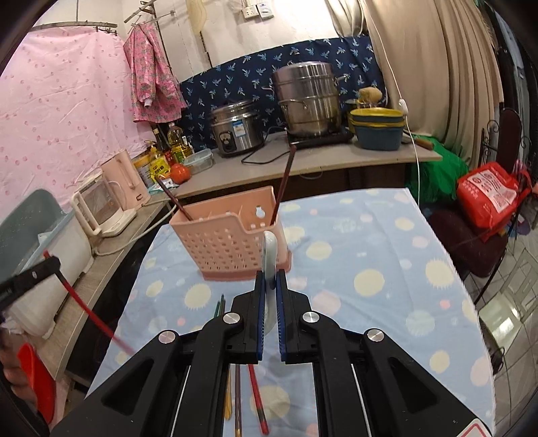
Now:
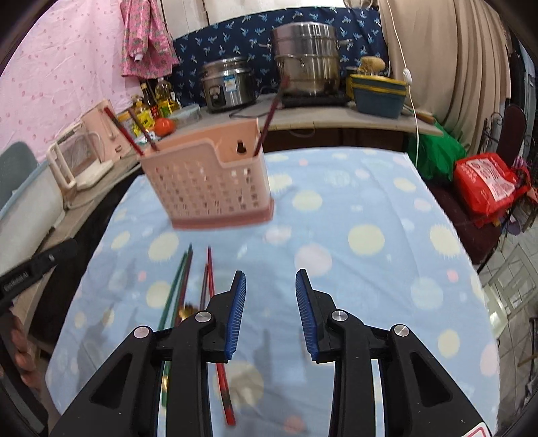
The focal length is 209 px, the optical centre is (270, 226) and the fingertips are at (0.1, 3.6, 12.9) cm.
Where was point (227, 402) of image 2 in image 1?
[262, 416]
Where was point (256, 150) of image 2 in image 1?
[273, 216]
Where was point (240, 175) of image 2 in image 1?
[262, 239]
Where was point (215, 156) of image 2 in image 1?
[240, 226]
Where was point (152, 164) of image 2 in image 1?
[185, 230]
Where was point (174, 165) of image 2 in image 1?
[205, 232]
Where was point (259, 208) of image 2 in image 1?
[279, 263]
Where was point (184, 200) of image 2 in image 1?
[214, 258]
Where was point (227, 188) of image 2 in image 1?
[252, 249]
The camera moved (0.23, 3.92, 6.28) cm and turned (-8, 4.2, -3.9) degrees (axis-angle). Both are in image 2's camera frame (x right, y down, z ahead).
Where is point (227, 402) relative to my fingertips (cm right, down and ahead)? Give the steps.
In image 1: (262, 416)
Lens distortion: too large to triangulate
Estimated depth ≈ 14.5 cm
Right of the camera ≈ -4.2 cm
Down from the camera ≈ 17.2 cm
Offset = (right, down, depth) - fingertips = (-4.2, 17.2, 14.5) - (0.1, 3.6, 12.9) = (-4.3, 13.6, 1.6) cm
If I closed now, would that point be between the fingertips? no
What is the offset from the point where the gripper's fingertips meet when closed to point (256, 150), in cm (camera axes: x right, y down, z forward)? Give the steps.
In image 1: (273, 216)
Lens distortion: too large to triangulate
Estimated depth ≈ 27.2 cm
Right of the camera ≈ -1.9 cm
Down from the camera ≈ -10.4 cm
Offset = (right, down, depth) - fingertips = (-1.9, -10.4, 27.2) - (0.1, 3.6, 12.9) = (-2.0, -14.0, 14.3) cm
If I closed now, would that point be between the fingertips? no
